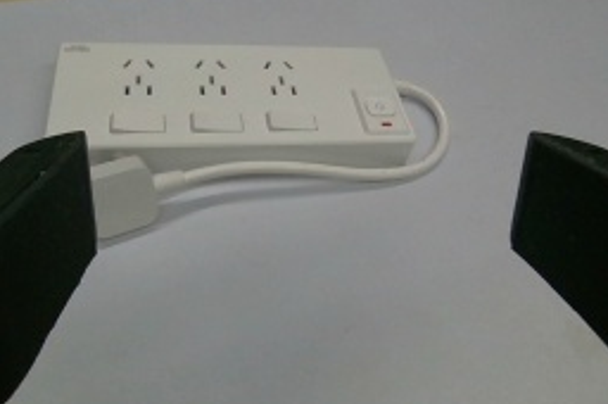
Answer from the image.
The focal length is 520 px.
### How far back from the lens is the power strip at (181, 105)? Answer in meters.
It's about 0.300 meters away.

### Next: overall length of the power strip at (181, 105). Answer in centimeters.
I'd say 20.8 centimeters.

